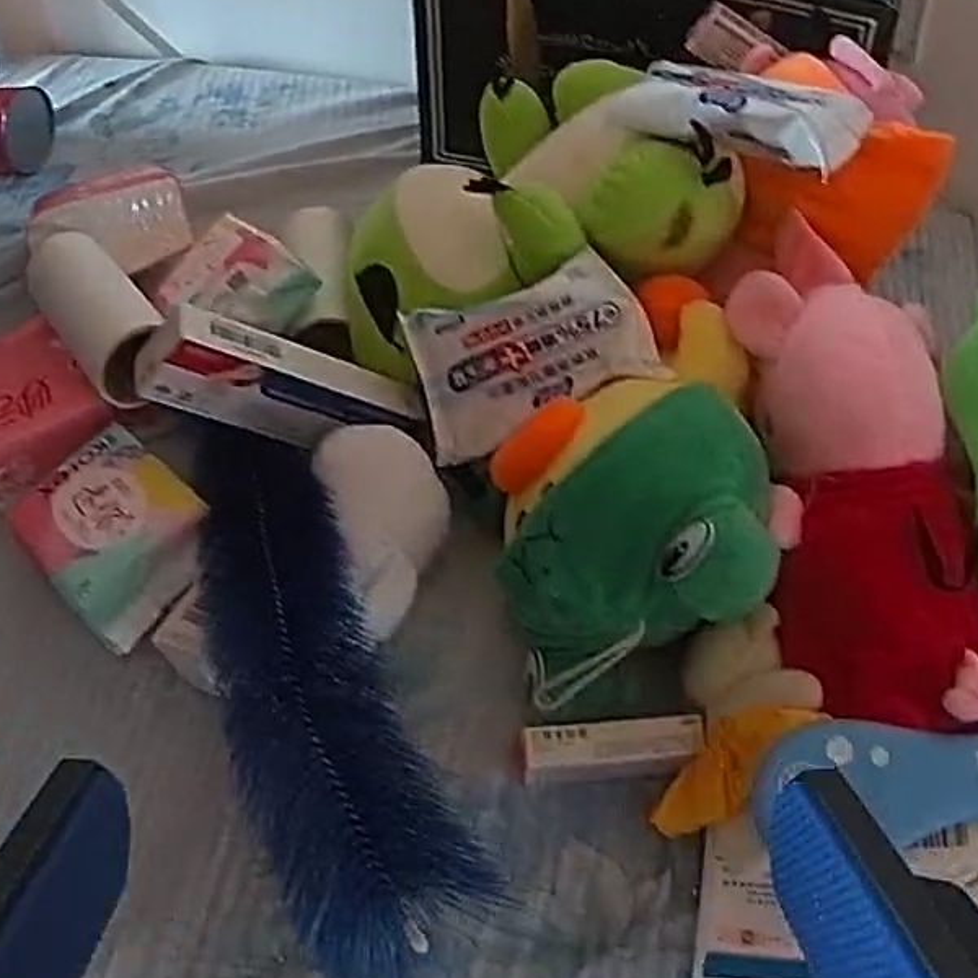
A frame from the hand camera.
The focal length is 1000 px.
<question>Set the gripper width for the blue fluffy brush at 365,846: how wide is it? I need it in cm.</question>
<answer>6.1 centimeters</answer>
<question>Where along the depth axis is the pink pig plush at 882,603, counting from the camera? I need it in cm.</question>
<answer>34.6 centimeters</answer>
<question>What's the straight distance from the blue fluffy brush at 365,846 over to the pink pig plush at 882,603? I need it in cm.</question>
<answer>20.5 centimeters</answer>
